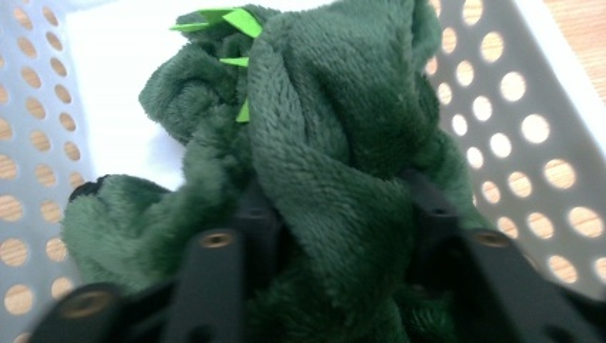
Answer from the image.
Query: How far into the scene is the bright green tag near (239, 20), counting from the camera? (in mm)
Result: 98 millimetres
Query: Estimate the distance from the camera to the green plush cloth near (322, 165). (in mm)
Result: 75 millimetres
Query: How far is the spot at (538, 193) from me, looking through this camera? (in mm)
Result: 96 millimetres
Query: Which sits further from the lens, the spot at (480, 149) or the spot at (592, 155)?
Result: the spot at (480, 149)
Query: What distance separates the spot at (368, 242) from the camera? (in mm)
Result: 74 millimetres
Query: How far does the spot at (290, 90) lie from the point of view of this shot? (in mm)
Result: 78 millimetres
Query: The bright green tag near (239, 20) from the green plush cloth near (322, 165), distance? (in mm)
Result: 57 millimetres
